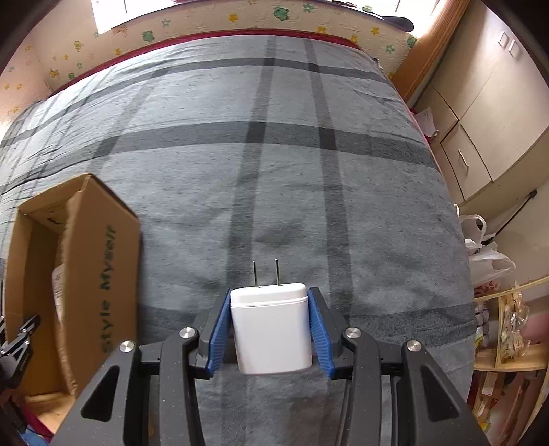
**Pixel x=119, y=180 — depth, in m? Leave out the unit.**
0.271

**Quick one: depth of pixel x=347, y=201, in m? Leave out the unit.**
0.269

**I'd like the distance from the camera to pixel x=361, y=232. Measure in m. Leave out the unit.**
0.253

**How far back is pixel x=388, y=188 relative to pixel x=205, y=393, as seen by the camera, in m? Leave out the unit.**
0.101

